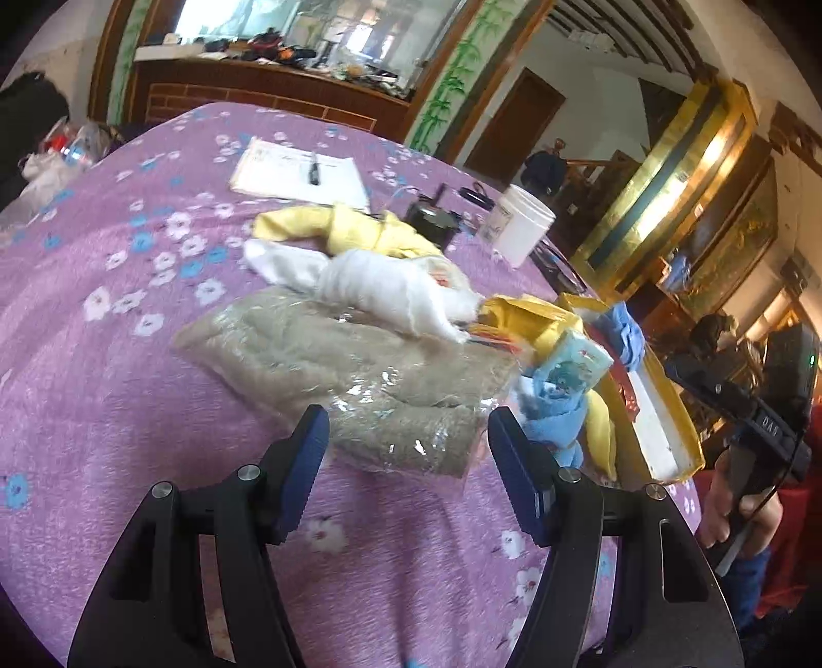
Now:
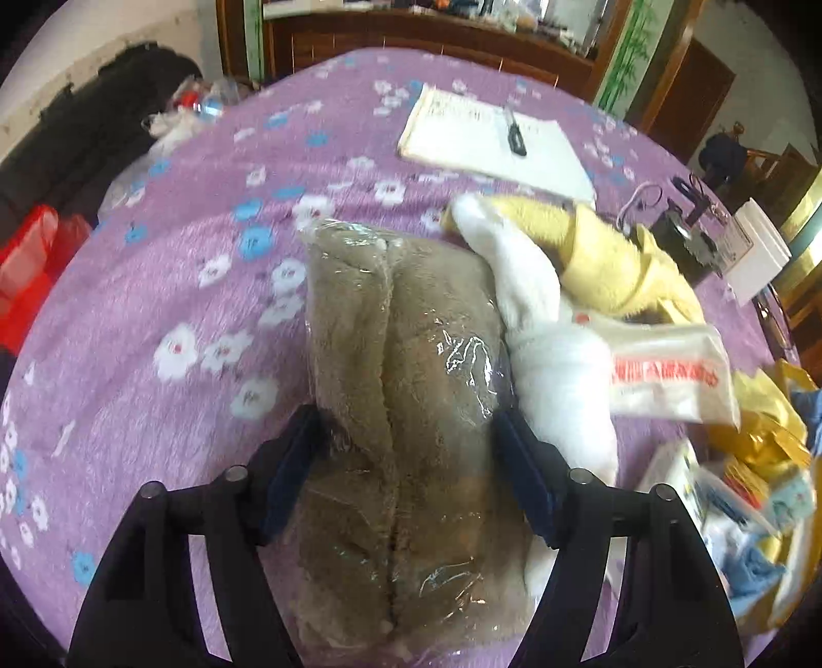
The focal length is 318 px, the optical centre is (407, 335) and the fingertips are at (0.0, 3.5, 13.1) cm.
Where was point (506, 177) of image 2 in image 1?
[301, 199]
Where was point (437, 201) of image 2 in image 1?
[254, 215]
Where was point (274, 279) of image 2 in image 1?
[155, 263]
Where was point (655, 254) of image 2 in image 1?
[391, 222]
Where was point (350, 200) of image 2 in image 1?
[200, 216]
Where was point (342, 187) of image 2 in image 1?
[195, 208]
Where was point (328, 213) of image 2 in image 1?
[187, 224]
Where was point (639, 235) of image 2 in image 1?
[382, 215]
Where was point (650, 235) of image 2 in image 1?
[393, 214]
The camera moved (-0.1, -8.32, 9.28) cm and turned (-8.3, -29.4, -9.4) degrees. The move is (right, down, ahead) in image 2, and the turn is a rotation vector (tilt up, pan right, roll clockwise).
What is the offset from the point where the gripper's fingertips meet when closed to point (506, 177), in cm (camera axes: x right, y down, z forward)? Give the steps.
Match in image 1: (301, 199)
Lens distortion: noticeable, but triangulation still works here
With the camera's turn undone = (301, 199) rotated by (8.3, 29.4, 9.4) degrees = (496, 140)
Shift in y = 140 - 177 = -37 px
Pixels from centre = 140 - 335 = -195 px
Depth = (focal length × move down - pixels from centre × move ahead) / shift = (318 × (-8.32) - (-195) × 9.28) / (-37) = (-2645.76 - (-1809.6)) / (-37) = -836.16 / (-37) = 22.6 cm
Right of the camera ≈ 8.1 cm
Down from the camera ≈ -12.8 cm
Offset = (right, down, depth) - fingertips = (8.1, -12.8, 22.6) - (0.0, 3.5, 13.1) = (8.1, -16.3, 9.5) cm
Between the fingers? no
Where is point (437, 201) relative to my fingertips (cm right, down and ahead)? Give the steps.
Match in image 1: (254, 215)
Lens distortion: too large to triangulate
Depth ≈ 18.7 cm
Right of the camera ≈ 1.9 cm
Down from the camera ≈ -8.5 cm
Offset = (right, down, depth) - fingertips = (1.9, -8.5, 18.7) - (0.0, 3.5, 13.1) = (1.9, -12.0, 5.6) cm
Between the fingers? no
